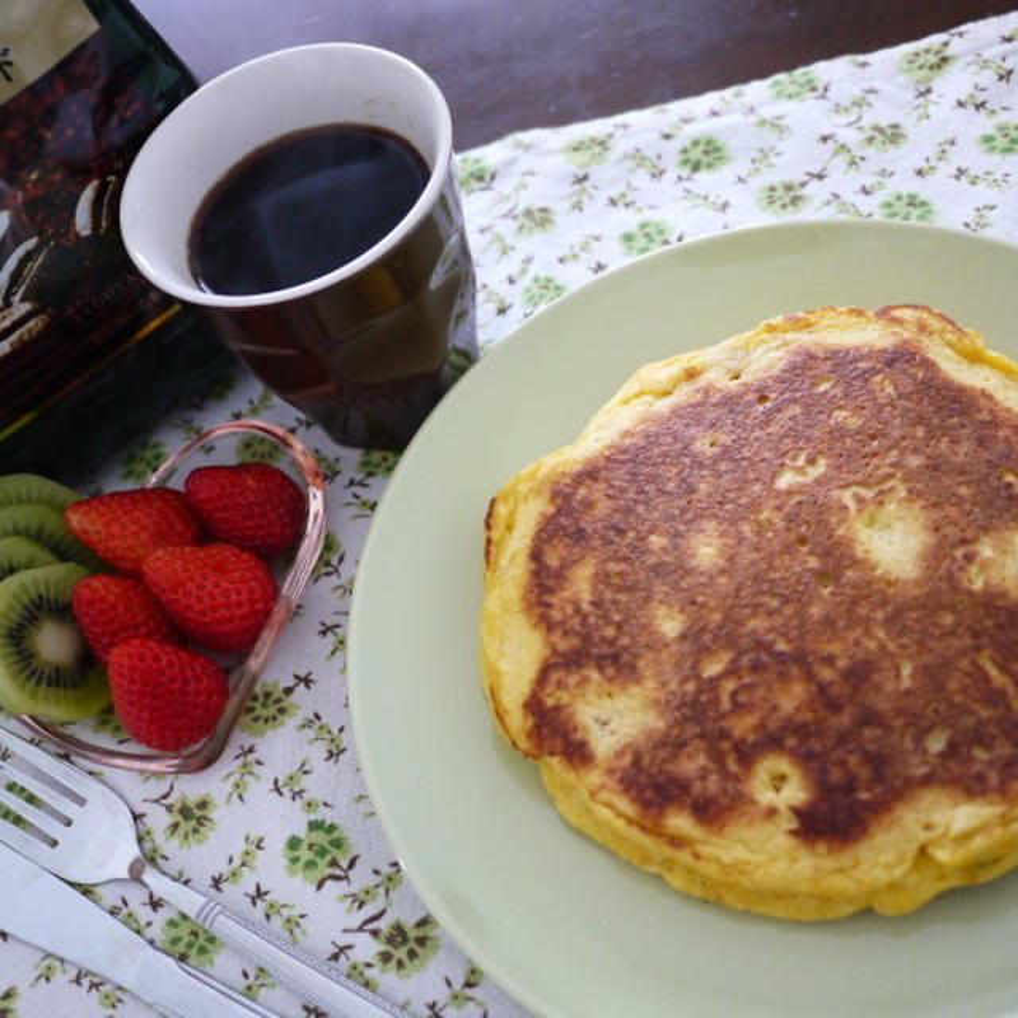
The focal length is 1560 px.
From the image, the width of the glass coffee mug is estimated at 7.3cm.
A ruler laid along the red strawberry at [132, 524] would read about 3.4cm.
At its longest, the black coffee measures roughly 6.2cm.
